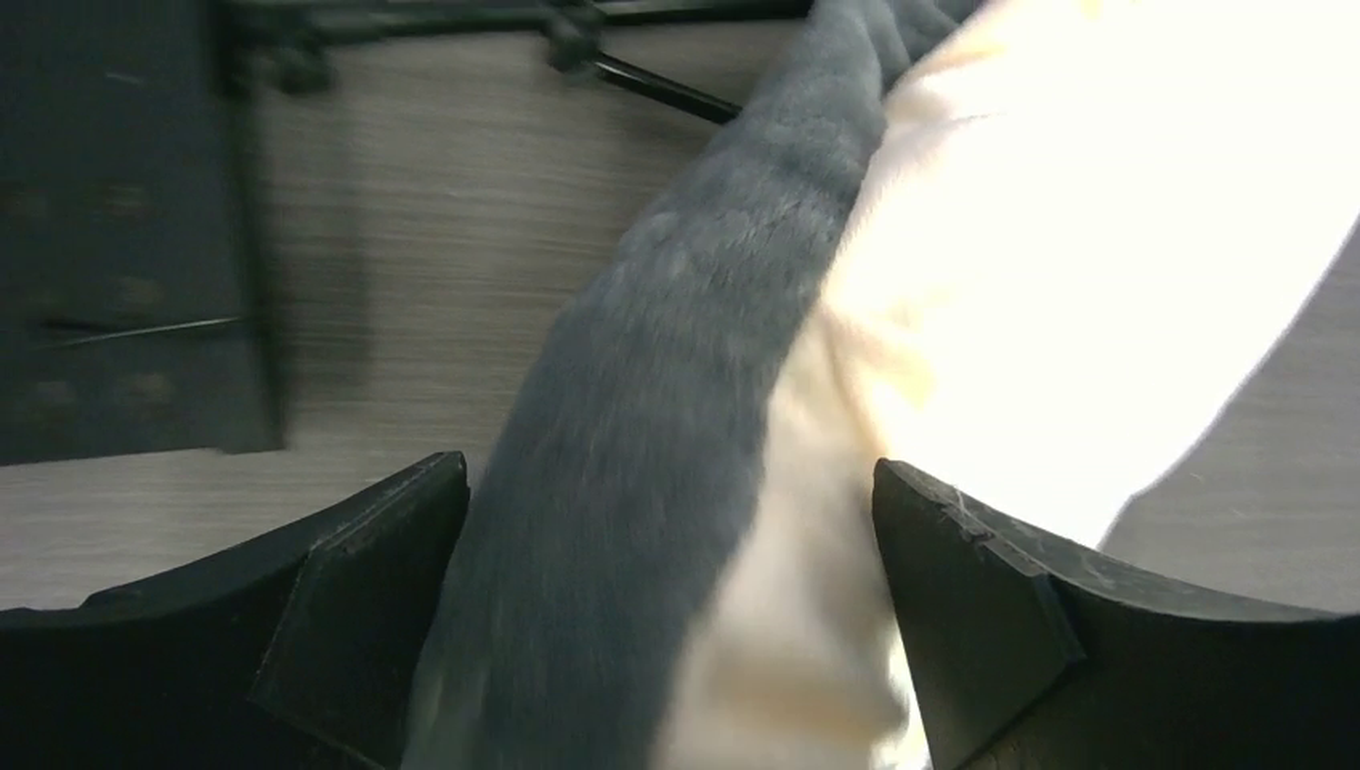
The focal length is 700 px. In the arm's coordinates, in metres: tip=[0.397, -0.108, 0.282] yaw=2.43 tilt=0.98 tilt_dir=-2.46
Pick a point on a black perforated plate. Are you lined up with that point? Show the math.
Black perforated plate: pixel (129, 241)
Spot straight below the gripper: (560, 457)
Gap right in the picture ≈ -0.192 m
Gap up in the picture ≈ 0.094 m
Picture right, in the arm's axes = (cos(yaw), sin(yaw)) = (cos(2.43), sin(2.43)) = (-0.757, 0.653)
Picture up, in the arm's axes = (-sin(yaw), cos(yaw)) = (-0.653, -0.757)
Move = gap right × picture right + gap up × picture up = -0.192 × (-0.757, 0.653) + 0.094 × (-0.653, -0.757) = (0.084, -0.197) m
New position = tip + move = (0.397, -0.108) + (0.084, -0.197) = (0.481, -0.305) m
Distance to move = √(0.084² + (-0.197)²) = 0.214 m
Lined up (within 0.02 m)? 0.214 ≥ 0.02, so no
